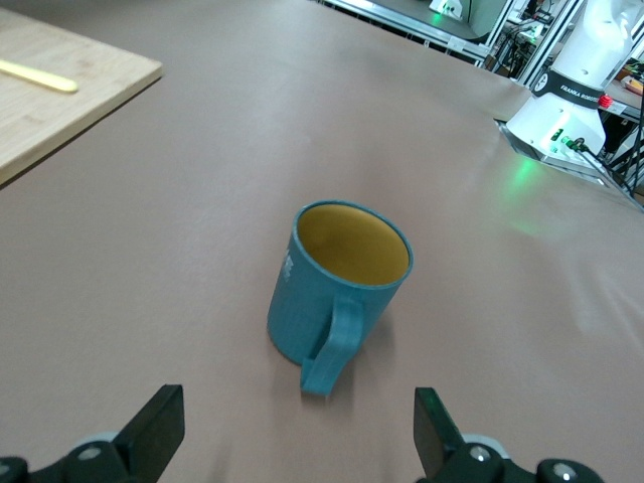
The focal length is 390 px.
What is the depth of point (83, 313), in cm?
25.7
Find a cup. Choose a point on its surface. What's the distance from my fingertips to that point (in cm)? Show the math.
Where the fingertips would meet: at (300, 393), depth ≈ 16.4 cm
Cup: at (347, 259), depth ≈ 29.2 cm
Ahead = object depth - fingertip depth = 29.2 - 16.4 = 12.8 cm
Right of the fingertips ≈ 2.7 cm
Down from the fingertips ≈ -5.2 cm
Total distance = sqrt(ahead^2 + right^2 + down^2) = sqrt(12.8^2 + 2.7^2 + (-5.2)^2) = 14.1 cm
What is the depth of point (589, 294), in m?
0.47
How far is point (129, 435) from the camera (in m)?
0.12
